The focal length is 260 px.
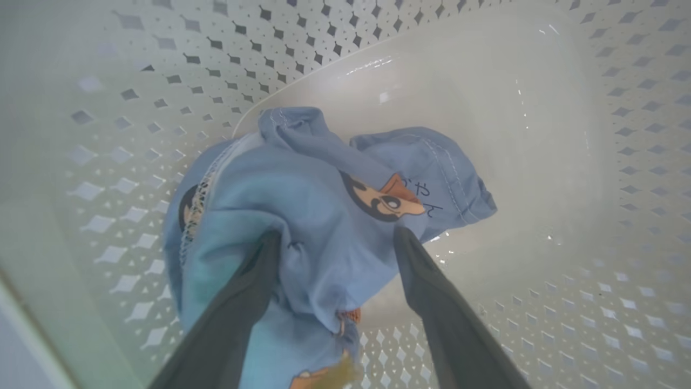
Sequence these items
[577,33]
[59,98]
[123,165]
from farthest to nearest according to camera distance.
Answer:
[577,33] → [123,165] → [59,98]

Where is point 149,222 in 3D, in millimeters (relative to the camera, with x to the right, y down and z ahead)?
(-94, 7, 125)

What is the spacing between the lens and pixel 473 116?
0.195m

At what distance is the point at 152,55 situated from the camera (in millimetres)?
104

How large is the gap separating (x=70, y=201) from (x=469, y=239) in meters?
0.236

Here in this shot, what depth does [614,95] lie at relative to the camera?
15.3cm

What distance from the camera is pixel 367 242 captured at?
0.346 feet

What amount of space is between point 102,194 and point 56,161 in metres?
0.021

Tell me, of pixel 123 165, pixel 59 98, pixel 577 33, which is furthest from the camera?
pixel 577 33

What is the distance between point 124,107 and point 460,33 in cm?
19.6

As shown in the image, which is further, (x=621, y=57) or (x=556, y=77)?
(x=556, y=77)

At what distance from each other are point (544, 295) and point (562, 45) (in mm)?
164

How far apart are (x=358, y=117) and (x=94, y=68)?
148mm

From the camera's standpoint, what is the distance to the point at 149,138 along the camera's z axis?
126 millimetres

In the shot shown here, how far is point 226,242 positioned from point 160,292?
0.059 meters

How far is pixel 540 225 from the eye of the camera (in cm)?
19.9

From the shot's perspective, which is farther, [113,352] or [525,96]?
[525,96]

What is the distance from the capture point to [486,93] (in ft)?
0.626

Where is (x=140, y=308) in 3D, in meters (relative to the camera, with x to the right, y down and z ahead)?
(-0.091, 0.045, 0.115)

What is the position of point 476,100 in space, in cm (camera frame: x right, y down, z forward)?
(9.7, -8.0, 19.3)

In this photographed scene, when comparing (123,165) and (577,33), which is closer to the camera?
(123,165)

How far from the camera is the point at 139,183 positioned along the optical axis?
0.123 meters

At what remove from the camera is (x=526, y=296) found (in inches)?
7.01
